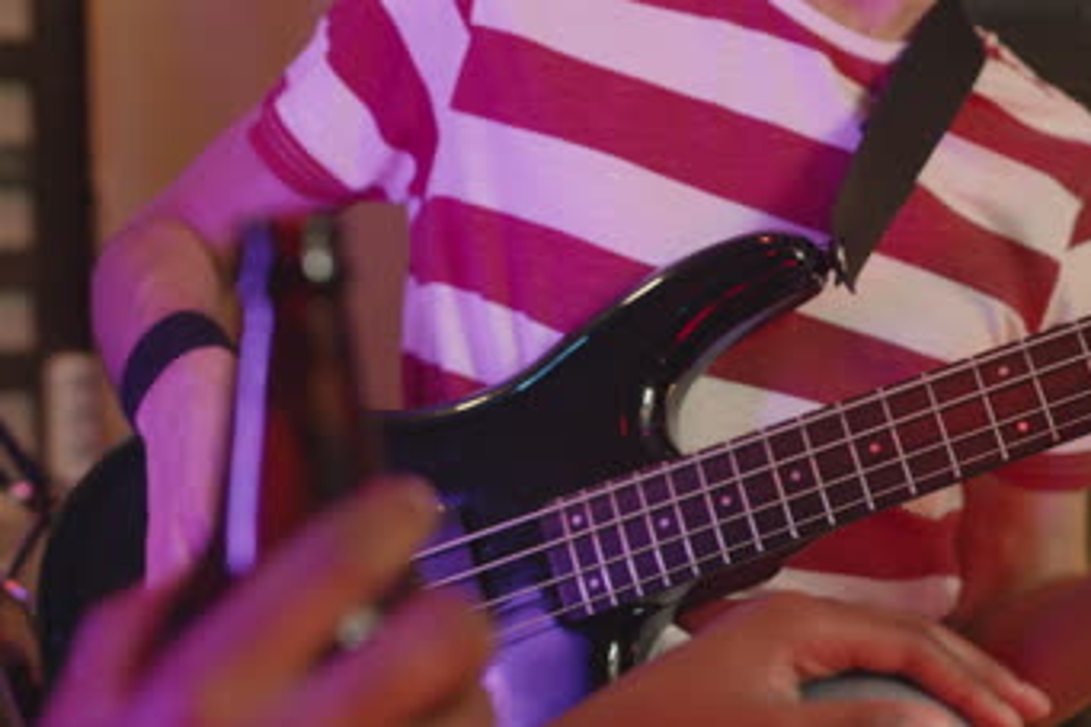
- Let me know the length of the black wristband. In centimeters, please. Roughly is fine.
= 7
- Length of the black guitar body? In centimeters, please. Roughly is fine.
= 48
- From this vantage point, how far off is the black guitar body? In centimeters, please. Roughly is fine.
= 114
